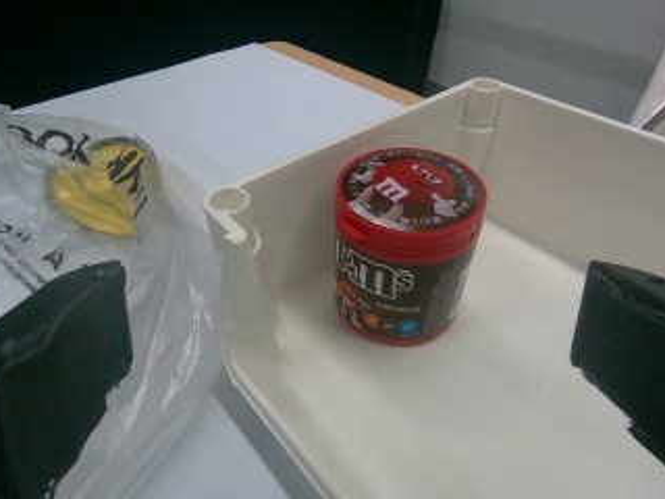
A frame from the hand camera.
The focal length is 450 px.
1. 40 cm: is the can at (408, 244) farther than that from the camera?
No
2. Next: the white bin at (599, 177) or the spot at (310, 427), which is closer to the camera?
spot at (310, 427)
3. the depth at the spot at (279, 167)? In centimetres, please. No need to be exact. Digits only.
20
